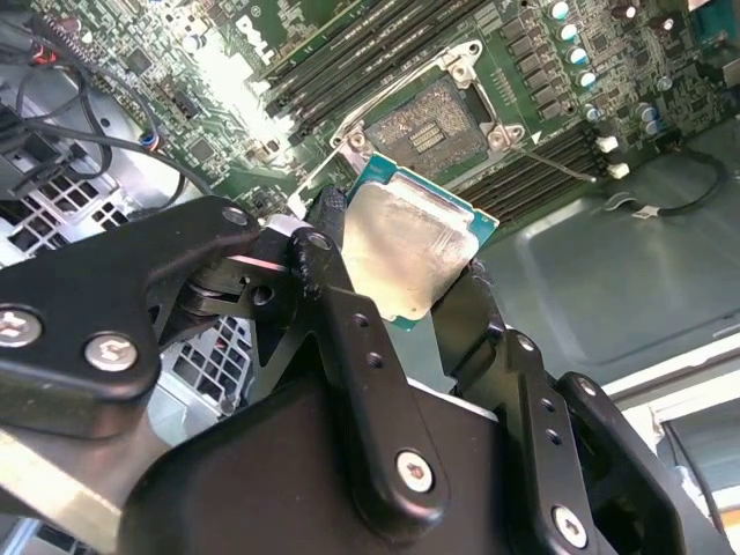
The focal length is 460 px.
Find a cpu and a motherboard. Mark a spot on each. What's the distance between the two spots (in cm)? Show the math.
Cpu: at (411, 249), depth ≈ 14.2 cm
Motherboard: at (220, 81), depth ≈ 26.5 cm
Gap across the image ≈ 14.4 cm
Depth gap = 26.5 - 14.2 = 12.3 cm
Straight-line distance = sqrt(gap across the image^2 + depth gap^2) = sqrt(14.4^2 + 12.3^2) = 18.9 cm
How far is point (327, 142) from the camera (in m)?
0.284
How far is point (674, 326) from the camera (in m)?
0.204
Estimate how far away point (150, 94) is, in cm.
27.0
